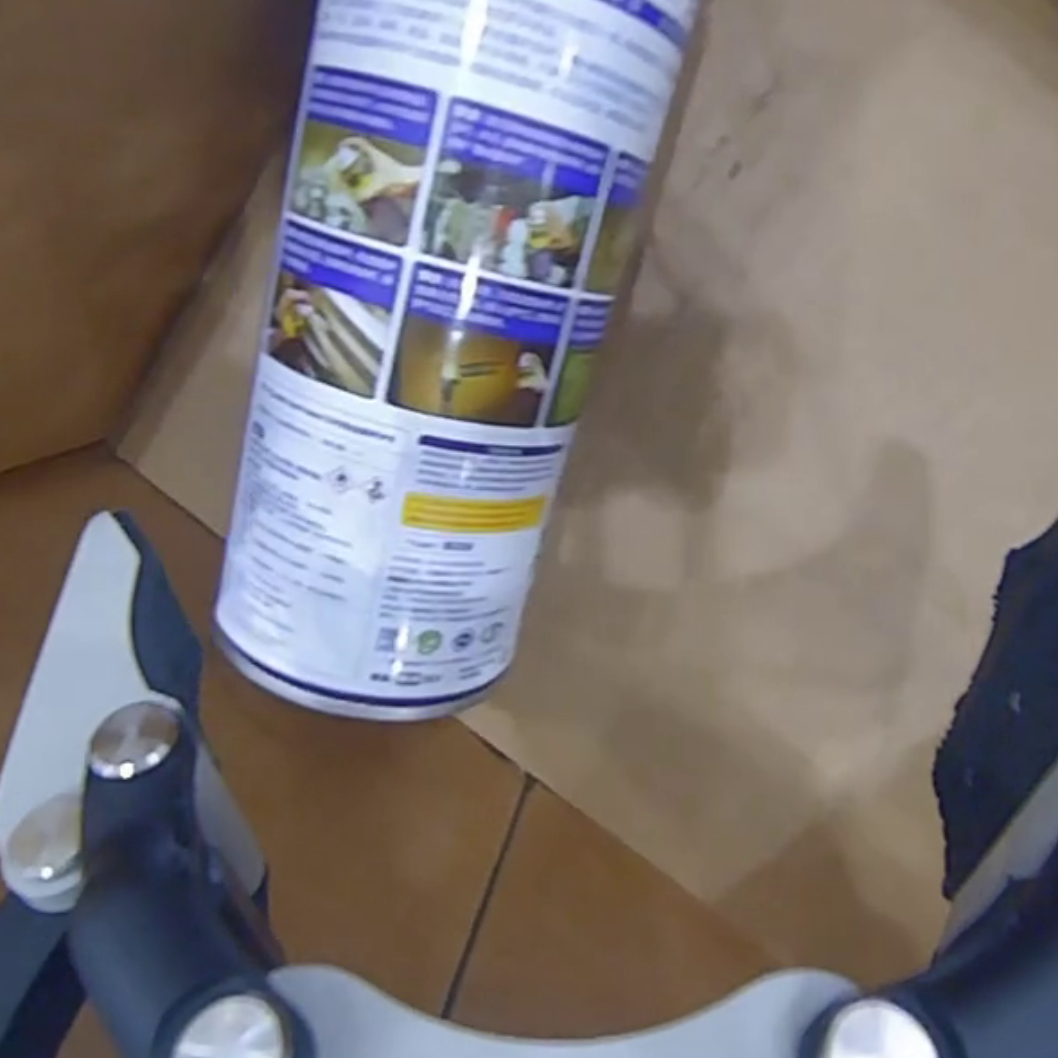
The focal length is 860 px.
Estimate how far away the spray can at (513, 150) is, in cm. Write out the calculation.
True size ≈ 6.0 cm
Edges: (299, 110), (652, 176)
Apparent size = √((652 - 299)² + (176 - 110)²) = 359 px
Depth = focal length × true size / apparent size = 860 × 6.0 / 359 = 14.4 cm
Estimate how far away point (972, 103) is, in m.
0.174
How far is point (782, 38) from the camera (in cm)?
17.7
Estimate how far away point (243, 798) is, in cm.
16.8
